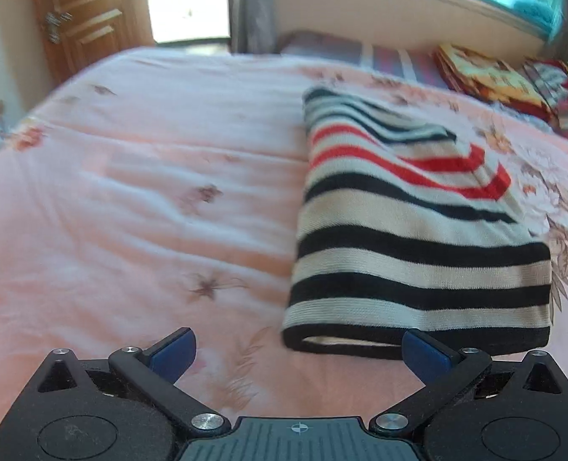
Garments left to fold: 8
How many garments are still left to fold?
8 garments
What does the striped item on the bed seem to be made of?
It seems to be made of soft fabric, possibly a knit.
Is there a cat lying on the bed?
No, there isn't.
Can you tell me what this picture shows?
A folded piece of striped fabric, possibly a garment, lies on a pale pink floral bedspread, with a black gripper with blue pads in the foreground and folded patterned textiles in the background.
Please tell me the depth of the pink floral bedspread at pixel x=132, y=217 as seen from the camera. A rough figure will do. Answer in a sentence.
The depth of the pink floral bedspread at pixel x=132, y=217 is 27 cm.
